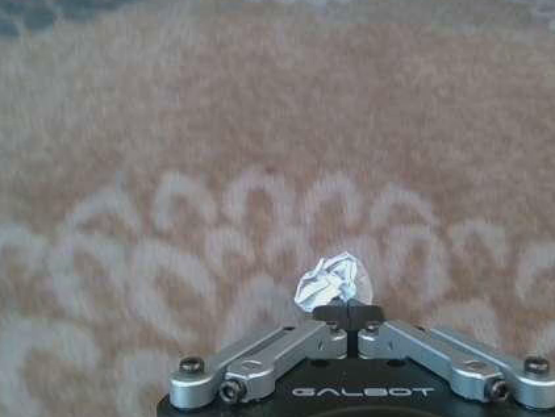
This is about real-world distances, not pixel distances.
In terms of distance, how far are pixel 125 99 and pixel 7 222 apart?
131mm

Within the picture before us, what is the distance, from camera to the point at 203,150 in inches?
12.88

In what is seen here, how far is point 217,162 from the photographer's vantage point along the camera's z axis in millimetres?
319

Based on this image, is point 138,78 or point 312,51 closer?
point 138,78

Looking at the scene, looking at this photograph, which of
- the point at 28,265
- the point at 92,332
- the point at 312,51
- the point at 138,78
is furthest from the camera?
the point at 312,51

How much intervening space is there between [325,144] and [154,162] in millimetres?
109

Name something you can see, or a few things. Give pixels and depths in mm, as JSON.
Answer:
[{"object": "pale crumpled scrap", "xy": [332, 276], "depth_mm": 233}]

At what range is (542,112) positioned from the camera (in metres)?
0.389

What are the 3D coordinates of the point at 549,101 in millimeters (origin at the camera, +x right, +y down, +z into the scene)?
(222, -87, 401)

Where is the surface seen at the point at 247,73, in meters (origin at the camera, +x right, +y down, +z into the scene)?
(-0.023, -0.108, 0.408)

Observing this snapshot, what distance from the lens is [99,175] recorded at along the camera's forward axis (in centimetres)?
30.4

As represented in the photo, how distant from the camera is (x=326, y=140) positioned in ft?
1.126

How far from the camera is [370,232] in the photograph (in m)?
0.279

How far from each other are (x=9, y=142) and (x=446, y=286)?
10.57 inches

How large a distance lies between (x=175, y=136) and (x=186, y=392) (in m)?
0.235

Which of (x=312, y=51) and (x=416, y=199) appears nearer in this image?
(x=416, y=199)

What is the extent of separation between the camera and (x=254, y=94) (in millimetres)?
384

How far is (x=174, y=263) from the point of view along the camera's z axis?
0.842 feet
